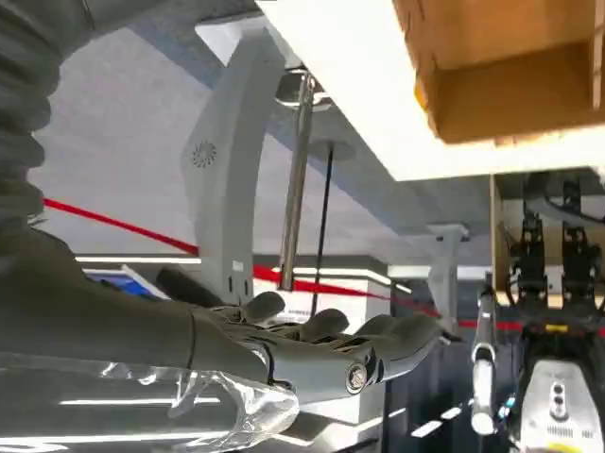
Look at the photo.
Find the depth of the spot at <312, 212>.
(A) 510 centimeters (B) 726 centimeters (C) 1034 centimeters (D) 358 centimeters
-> (D) 358 centimeters
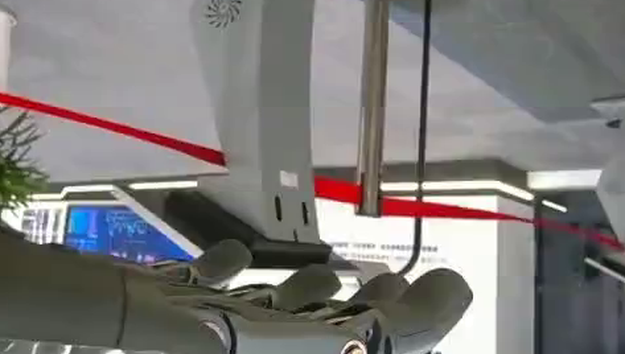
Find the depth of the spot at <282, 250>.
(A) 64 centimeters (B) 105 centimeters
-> (B) 105 centimeters
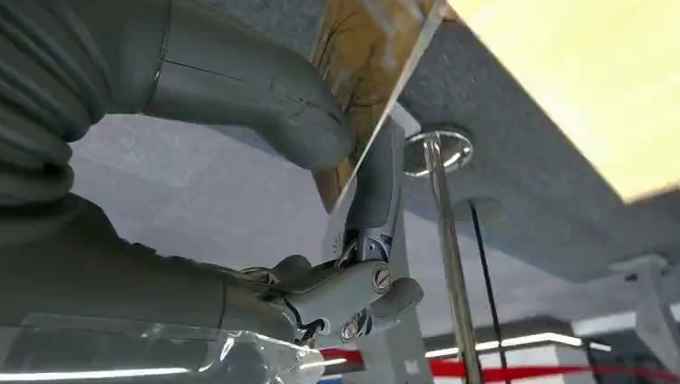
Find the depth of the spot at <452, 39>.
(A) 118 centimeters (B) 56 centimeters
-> (A) 118 centimeters
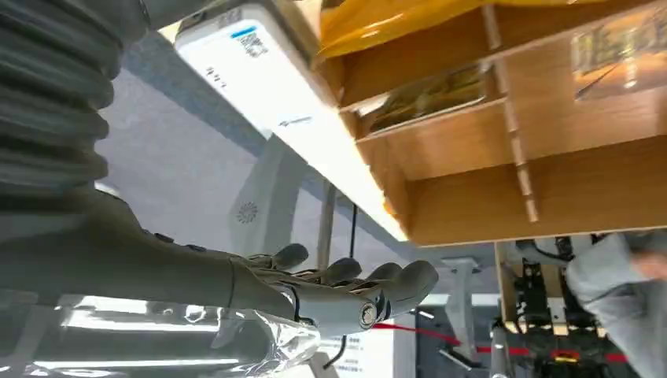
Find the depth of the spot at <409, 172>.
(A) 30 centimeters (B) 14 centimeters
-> (A) 30 centimeters
